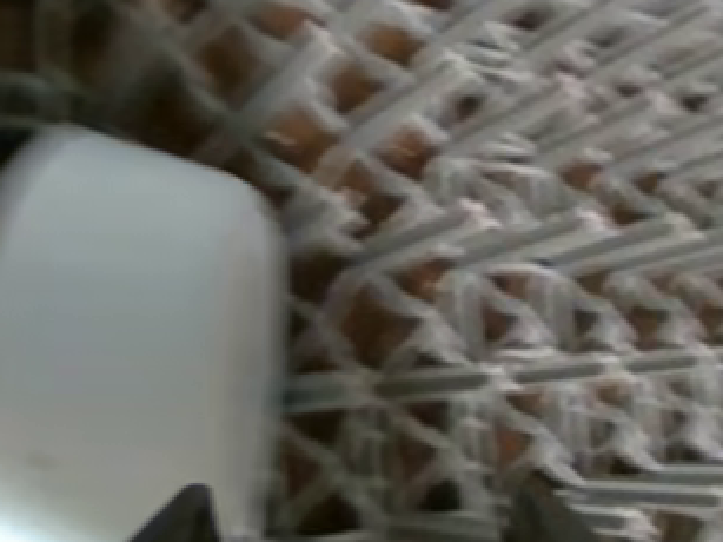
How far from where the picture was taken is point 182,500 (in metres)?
0.09

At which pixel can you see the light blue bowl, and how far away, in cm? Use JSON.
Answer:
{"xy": [111, 390], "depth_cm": 16.1}

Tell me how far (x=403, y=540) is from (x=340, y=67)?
20.1 centimetres

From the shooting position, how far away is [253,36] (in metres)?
0.32

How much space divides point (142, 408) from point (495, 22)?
0.960 ft

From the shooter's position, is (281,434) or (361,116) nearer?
(281,434)

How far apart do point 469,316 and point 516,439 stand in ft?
0.19

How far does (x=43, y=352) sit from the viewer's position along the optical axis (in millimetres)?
157

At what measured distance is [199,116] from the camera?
302mm

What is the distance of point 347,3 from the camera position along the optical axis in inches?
13.47

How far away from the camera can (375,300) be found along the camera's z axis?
32.1 cm

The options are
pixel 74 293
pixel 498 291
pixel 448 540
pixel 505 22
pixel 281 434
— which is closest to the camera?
pixel 74 293

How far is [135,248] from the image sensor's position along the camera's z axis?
167 mm

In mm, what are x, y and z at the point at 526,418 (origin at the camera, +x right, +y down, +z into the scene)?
(74, 66, 347)

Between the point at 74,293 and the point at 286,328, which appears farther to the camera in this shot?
the point at 286,328

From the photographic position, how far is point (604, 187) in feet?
1.33

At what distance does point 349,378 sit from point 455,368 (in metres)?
0.05

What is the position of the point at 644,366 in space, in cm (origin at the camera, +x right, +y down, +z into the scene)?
(14.3, 4.8, 38.9)
